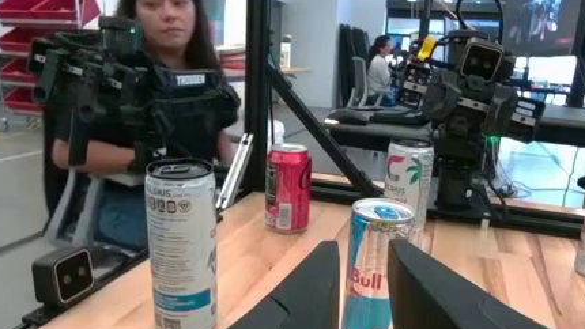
How far to go forward till I'm level with the red bull can? In centimetres, please. Format: JSON Answer: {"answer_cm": 21.2}
